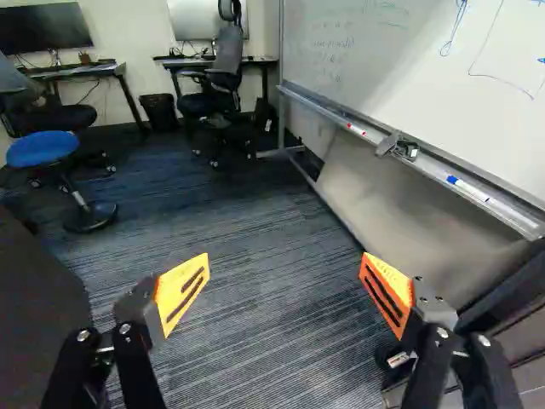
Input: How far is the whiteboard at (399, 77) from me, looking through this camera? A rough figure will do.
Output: The camera is 0.7 metres from the whiteboard at (399, 77).
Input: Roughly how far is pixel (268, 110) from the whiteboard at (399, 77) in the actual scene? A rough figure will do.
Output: Looks like 2.2 metres.
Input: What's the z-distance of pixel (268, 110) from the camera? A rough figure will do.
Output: 2.7 metres from the camera.
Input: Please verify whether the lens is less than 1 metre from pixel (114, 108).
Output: no
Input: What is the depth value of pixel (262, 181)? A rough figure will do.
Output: Its depth is about 1.8 metres.
